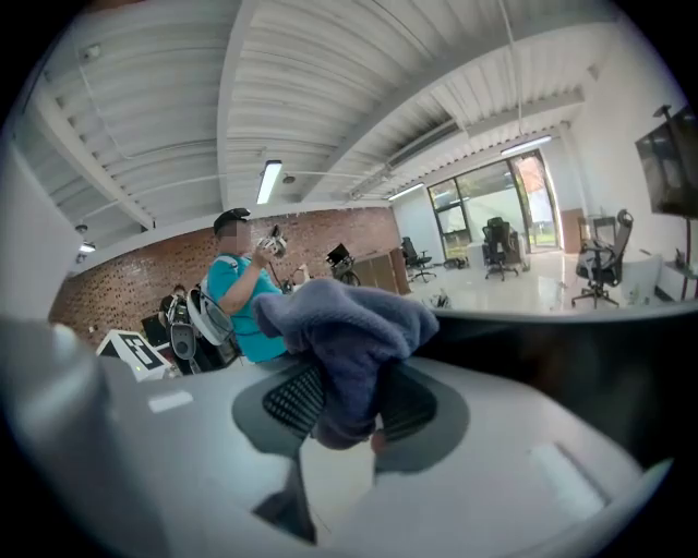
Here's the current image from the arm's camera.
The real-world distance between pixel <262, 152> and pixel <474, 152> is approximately 4.55 metres.
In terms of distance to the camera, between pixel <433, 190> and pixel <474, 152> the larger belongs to pixel <433, 190>.
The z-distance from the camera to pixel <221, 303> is 0.68 metres.
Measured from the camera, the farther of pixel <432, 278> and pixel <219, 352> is pixel <432, 278>.
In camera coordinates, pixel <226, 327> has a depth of 0.84 metres.
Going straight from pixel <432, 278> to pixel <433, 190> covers 2.79 metres.
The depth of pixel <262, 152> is 1.70 metres.
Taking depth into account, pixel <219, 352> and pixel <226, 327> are 2.26 metres apart.
